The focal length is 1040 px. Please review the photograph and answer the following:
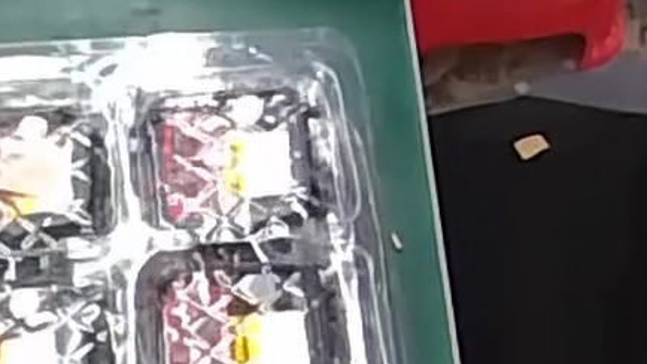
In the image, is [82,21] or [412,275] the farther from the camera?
[82,21]

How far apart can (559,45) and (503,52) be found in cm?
6.9

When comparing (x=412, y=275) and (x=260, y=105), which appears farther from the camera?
(x=412, y=275)

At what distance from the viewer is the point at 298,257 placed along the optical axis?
0.829 feet

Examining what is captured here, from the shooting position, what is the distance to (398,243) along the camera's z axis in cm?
31.5

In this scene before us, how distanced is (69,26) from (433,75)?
3.099 ft

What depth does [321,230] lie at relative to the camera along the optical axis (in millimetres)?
256

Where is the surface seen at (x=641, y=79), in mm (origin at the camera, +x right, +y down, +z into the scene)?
(380, -122, 1231)

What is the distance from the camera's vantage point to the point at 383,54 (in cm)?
34.4

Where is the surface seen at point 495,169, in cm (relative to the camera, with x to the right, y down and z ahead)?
(9.1, -0.7, 54.5)

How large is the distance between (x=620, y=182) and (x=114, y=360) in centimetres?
32.7

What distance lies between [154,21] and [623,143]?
275mm

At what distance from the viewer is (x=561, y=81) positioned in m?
1.247

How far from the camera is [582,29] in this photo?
124.0 cm

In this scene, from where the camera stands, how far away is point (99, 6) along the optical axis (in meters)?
0.352

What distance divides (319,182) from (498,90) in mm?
1036

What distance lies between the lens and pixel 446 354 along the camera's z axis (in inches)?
12.02

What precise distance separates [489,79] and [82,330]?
1079mm

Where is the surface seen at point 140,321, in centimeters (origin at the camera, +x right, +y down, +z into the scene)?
(-4.2, 3.2, 24.0)

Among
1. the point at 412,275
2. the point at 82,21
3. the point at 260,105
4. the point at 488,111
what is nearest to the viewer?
the point at 260,105

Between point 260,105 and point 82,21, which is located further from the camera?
point 82,21

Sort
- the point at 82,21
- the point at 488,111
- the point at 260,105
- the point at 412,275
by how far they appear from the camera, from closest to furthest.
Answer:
the point at 260,105, the point at 412,275, the point at 82,21, the point at 488,111

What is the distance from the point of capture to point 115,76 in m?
0.287
